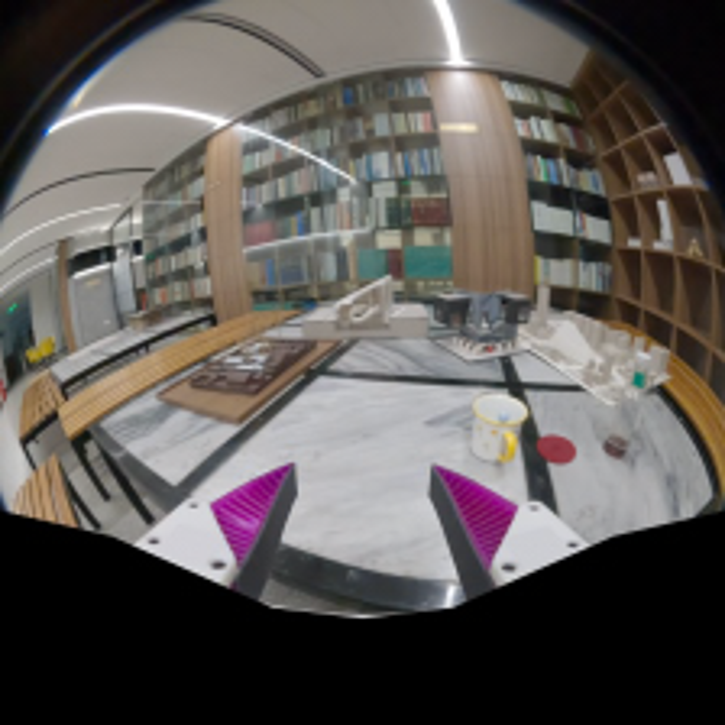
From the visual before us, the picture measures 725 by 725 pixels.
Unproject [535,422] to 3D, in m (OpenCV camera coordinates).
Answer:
(0.380, 0.134, 0.529)

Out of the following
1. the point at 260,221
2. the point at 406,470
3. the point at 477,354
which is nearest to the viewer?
the point at 406,470

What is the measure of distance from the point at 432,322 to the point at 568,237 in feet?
6.483

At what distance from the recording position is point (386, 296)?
46.72 inches

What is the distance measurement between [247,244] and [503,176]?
110.00 inches

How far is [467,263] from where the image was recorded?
2.269 meters

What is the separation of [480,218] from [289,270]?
1984 mm

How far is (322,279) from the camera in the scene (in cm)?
279.4

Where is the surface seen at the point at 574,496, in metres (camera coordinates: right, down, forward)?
(0.343, 0.219, 0.316)

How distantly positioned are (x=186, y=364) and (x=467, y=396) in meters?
1.247

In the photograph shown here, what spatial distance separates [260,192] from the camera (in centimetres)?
262.5

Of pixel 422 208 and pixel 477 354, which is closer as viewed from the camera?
pixel 477 354

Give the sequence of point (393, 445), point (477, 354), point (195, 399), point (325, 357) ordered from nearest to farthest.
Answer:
point (393, 445)
point (195, 399)
point (477, 354)
point (325, 357)

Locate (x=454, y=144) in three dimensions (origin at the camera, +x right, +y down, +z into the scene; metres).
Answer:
(0.835, -1.979, 1.886)

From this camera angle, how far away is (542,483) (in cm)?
36.7

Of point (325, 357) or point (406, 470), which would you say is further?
point (325, 357)

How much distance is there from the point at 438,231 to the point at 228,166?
2.686 metres

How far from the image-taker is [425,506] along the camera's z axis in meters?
0.376

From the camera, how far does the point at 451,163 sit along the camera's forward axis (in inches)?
77.87

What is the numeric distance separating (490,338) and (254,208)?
296.8 centimetres

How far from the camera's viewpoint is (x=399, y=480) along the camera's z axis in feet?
1.431

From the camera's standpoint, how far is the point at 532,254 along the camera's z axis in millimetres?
2044
